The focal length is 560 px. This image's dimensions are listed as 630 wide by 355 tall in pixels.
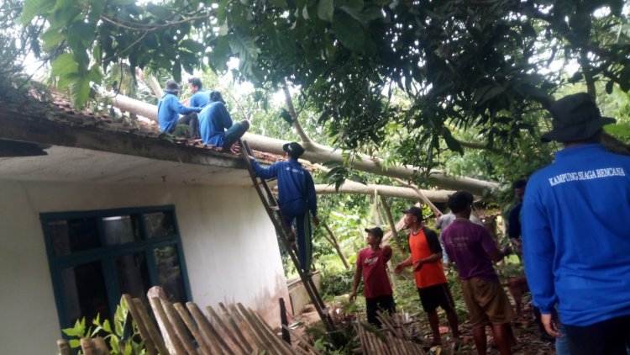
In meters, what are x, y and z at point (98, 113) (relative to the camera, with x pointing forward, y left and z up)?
(5.74, 2.23, 0.66)

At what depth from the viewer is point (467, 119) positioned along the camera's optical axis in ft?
13.6

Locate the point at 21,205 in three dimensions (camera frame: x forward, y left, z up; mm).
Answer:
(5105, 2697, -258)

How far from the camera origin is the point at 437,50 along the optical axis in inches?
175

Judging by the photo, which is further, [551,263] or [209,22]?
[209,22]

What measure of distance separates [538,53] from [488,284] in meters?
2.17

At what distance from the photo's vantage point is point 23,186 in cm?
518

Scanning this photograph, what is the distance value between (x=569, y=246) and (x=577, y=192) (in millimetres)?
258

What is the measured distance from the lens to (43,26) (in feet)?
13.3

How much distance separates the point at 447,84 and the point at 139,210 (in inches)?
169

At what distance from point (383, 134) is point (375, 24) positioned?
6.01 ft

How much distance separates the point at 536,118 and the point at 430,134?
3.11 m

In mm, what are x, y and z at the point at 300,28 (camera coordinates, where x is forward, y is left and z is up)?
(3236, 86, 868)

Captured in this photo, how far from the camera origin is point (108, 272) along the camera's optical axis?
604 cm

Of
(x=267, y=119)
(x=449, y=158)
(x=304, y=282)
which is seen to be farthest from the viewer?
(x=267, y=119)

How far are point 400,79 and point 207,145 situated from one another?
3087 millimetres

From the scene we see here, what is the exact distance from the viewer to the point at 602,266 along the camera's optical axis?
2520mm

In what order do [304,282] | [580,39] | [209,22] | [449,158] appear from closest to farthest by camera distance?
[580,39] → [209,22] → [304,282] → [449,158]

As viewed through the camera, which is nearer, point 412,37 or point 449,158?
point 412,37

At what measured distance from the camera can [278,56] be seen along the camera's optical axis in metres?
4.78

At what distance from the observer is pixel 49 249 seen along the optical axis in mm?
5297

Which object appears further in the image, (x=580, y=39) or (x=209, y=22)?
(x=209, y=22)

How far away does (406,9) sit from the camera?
3.86 meters
